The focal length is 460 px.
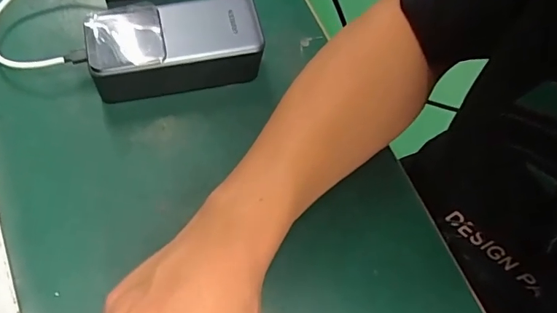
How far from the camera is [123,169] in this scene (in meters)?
0.33

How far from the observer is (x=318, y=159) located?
29.1 cm

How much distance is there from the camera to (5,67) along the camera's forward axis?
1.079 feet

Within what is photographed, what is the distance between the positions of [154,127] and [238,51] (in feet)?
0.29

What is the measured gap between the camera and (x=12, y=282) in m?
0.30

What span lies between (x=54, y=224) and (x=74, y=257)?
0.03 m

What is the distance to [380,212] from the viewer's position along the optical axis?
1.185ft

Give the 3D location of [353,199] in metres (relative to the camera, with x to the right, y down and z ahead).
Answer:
(0.054, 0.031, 0.354)

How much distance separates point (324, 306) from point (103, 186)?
0.18 metres

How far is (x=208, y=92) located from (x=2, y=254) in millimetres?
192

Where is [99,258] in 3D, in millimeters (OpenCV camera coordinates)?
(-127, 72, 315)

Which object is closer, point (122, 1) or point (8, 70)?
point (8, 70)

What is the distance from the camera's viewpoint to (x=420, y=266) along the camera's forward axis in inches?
14.36

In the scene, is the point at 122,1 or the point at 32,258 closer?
the point at 32,258

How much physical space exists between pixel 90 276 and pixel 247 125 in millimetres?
161

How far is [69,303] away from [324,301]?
0.580 ft

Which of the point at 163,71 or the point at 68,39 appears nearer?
the point at 163,71

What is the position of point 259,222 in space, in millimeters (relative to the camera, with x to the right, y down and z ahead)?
(-12, 38, 269)

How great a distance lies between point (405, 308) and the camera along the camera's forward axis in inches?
13.95

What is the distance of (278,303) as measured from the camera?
32.9cm

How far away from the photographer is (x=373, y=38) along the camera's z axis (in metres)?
0.33
